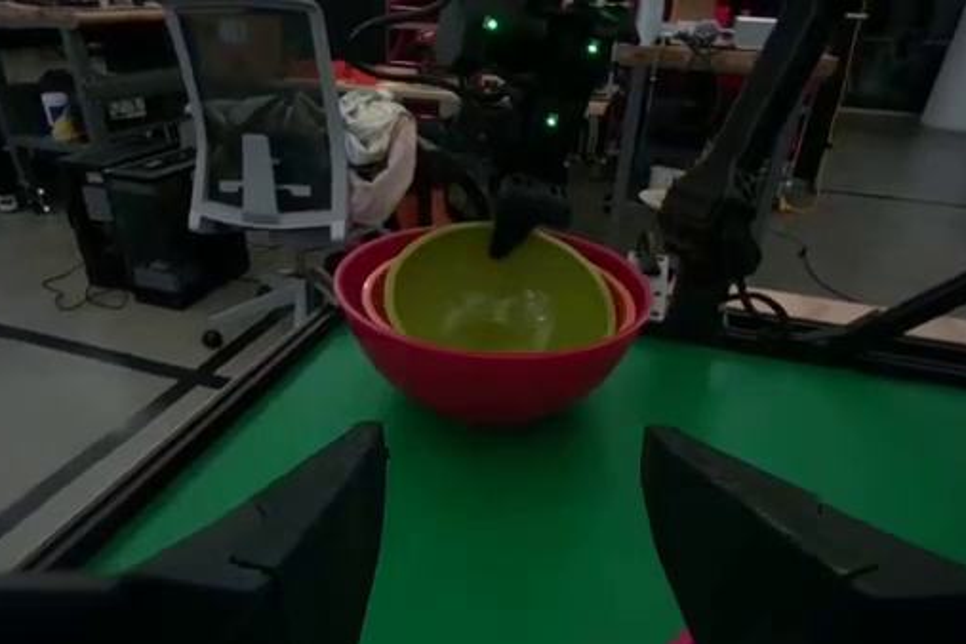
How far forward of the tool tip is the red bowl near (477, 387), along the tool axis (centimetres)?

Counting only the direction the gripper points, the red bowl near (477, 387) is ahead of the jaw tips by 30.7 centimetres.

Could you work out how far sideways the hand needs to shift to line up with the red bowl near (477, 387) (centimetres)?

In the left-right direction, the red bowl near (477, 387) is displaced from the claw by 0.7 centimetres left.

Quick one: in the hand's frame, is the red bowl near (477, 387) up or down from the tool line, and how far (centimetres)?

The up/down offset of the red bowl near (477, 387) from the tool axis, in the gripper frame, is 12.0 centimetres down.

